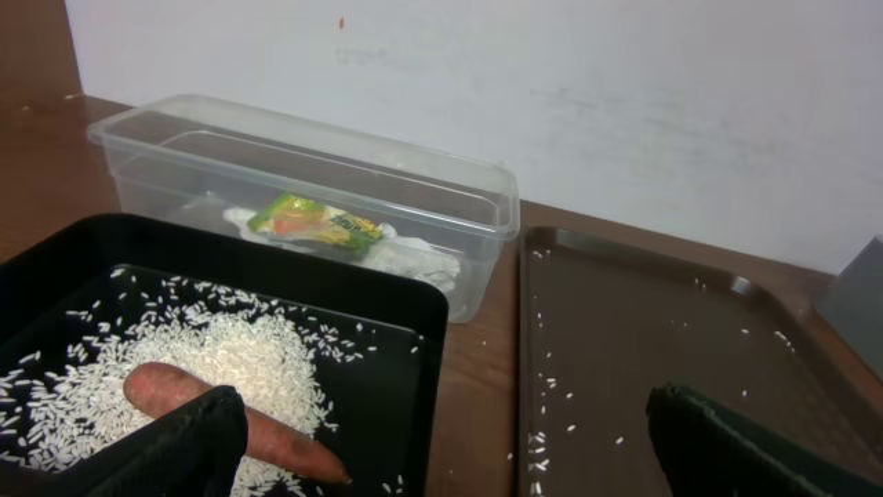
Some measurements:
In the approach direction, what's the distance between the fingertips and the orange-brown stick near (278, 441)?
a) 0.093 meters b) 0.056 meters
a
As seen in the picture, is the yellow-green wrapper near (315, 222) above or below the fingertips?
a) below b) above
b
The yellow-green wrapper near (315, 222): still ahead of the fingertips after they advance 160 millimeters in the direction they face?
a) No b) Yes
b
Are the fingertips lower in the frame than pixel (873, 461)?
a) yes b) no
b
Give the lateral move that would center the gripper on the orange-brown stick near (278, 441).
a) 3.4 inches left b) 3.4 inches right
a
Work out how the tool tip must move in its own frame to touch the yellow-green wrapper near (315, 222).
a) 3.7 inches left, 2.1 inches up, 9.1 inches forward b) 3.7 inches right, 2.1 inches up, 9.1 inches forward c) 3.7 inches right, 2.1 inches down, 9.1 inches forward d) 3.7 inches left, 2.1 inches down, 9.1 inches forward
d
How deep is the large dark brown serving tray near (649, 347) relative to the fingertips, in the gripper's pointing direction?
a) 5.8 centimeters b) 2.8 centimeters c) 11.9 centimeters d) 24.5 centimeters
d
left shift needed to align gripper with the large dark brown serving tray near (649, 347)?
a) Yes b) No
b
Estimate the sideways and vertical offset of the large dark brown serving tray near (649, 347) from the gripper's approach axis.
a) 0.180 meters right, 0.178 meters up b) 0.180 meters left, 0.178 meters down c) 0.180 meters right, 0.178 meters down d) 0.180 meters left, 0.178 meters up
c
